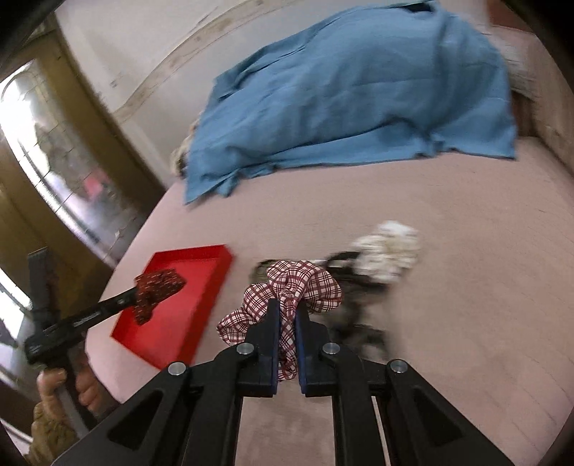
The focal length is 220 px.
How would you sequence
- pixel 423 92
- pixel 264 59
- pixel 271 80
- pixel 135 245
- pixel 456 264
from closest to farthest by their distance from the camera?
pixel 456 264 → pixel 423 92 → pixel 271 80 → pixel 264 59 → pixel 135 245

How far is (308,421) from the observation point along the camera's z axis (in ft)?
0.574

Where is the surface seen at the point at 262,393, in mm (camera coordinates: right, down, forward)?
(-7, 50, 63)

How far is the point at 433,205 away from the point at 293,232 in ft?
0.791

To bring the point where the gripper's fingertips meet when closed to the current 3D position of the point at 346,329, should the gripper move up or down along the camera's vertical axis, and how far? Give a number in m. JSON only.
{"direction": "down", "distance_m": 0.041}

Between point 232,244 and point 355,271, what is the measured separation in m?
0.267

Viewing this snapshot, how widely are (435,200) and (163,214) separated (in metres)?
0.810

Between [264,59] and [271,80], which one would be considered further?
[264,59]

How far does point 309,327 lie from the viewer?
0.097 metres

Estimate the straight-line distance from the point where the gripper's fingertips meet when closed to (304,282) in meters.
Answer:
0.023

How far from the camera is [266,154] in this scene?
1.849 feet

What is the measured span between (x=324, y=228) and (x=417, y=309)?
0.194 m

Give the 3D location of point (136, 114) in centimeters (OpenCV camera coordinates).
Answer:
(-84.6, -77.5, 88.4)

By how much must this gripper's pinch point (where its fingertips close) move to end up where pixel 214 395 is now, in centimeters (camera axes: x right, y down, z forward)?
(-2.1, 0.7, -7.7)

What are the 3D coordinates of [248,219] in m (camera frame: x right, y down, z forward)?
(-0.074, -0.062, 0.461)

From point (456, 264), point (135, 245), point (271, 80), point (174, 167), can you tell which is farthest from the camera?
point (174, 167)

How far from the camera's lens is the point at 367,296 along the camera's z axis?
0.250m

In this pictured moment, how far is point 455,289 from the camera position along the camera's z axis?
199mm

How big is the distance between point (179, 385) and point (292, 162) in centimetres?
55.1

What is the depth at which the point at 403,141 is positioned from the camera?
40.3 cm

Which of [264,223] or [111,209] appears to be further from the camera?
[111,209]

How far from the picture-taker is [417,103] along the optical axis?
1.079 ft

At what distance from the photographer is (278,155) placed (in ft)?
1.831

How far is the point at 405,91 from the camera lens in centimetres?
32.3

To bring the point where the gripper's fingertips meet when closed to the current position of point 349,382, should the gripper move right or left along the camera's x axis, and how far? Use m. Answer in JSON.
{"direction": "right", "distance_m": 0.020}

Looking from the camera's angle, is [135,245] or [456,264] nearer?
[456,264]

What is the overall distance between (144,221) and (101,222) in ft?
0.904
